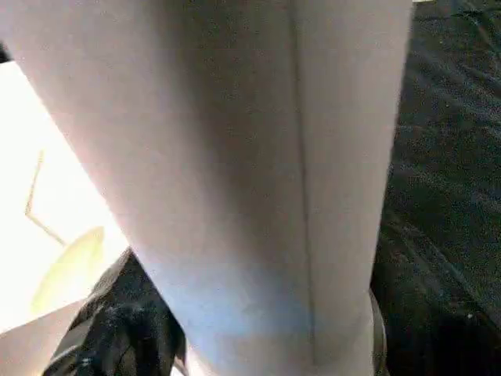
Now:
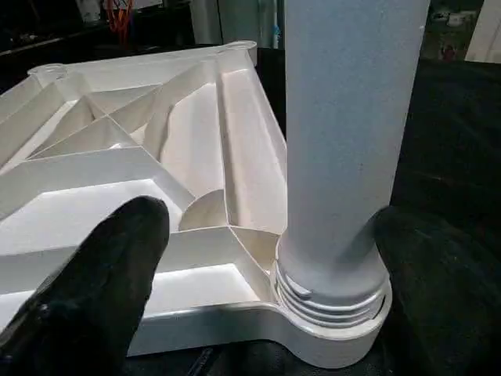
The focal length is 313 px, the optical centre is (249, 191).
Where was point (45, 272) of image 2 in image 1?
out of view
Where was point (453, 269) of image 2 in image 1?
on the gripper
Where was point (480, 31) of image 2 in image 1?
out of view
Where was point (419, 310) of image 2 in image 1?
on the gripper
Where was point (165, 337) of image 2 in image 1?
out of view
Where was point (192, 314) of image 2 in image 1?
out of view
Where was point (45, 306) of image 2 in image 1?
on the gripper
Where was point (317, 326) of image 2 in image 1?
out of view
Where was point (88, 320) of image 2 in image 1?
on the gripper
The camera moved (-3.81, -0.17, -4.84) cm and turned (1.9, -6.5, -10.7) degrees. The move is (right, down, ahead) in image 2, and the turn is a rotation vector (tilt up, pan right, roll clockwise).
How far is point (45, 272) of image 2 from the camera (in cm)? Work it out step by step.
Same point in image 1: out of view, so can't triangulate
Depth by eye: about 18.7 cm
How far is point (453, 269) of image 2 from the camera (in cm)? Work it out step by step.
Same point in image 1: it moves with the camera, so can't triangulate
Depth by eye: about 6.6 cm
